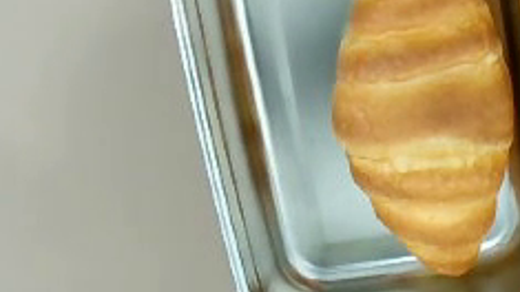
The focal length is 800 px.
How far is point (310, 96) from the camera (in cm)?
33.6
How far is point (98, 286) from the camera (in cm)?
36.4
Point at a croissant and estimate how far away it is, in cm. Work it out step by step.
Pixel: (423, 100)
Edge pixels: (335, 92), (510, 92)
Size in pixels = 510 − 335 = 175 px
Actual size ≈ 6.5 cm
Depth = focal length × actual size ÷ size in pixels = 800 × 6.5 ÷ 175 = 29.7 cm
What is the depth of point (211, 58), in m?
0.316
